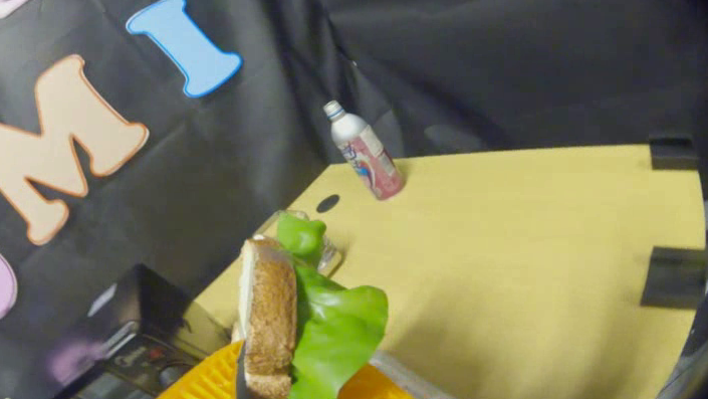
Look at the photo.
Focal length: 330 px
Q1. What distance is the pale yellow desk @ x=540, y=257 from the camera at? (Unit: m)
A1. 0.307

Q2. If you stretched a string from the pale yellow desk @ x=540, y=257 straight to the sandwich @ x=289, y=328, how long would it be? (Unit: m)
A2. 0.306

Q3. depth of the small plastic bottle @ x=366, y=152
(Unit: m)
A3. 0.509

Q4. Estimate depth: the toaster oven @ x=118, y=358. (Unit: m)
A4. 0.167

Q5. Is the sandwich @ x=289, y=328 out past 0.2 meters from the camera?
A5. No.

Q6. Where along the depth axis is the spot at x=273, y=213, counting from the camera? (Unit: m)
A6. 0.763

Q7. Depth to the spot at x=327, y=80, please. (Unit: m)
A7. 0.865

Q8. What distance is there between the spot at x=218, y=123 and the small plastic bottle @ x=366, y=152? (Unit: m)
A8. 0.377

